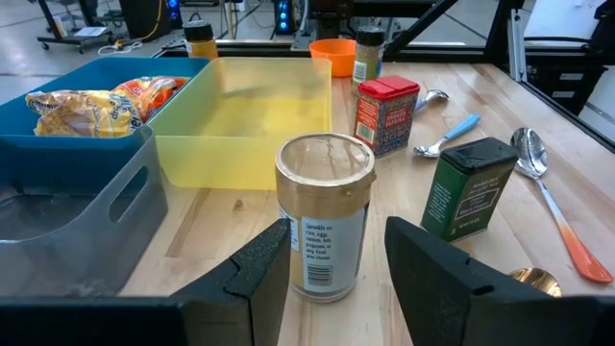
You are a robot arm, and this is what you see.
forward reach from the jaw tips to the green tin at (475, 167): 5 inches
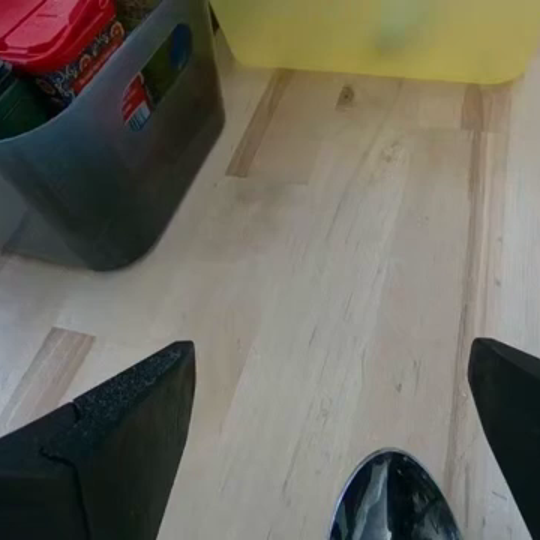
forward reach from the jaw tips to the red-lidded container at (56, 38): 4 inches
